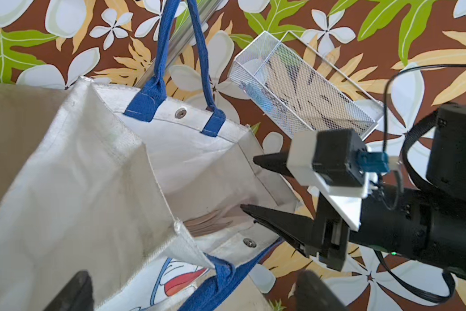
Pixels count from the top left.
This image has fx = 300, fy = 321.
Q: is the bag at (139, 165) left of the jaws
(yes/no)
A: yes
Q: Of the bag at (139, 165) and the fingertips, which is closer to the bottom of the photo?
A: the fingertips
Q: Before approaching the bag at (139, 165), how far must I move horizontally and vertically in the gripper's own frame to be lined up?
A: left: 4.3 centimeters and down: 4.5 centimeters
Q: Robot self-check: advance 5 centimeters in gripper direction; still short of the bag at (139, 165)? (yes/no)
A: yes
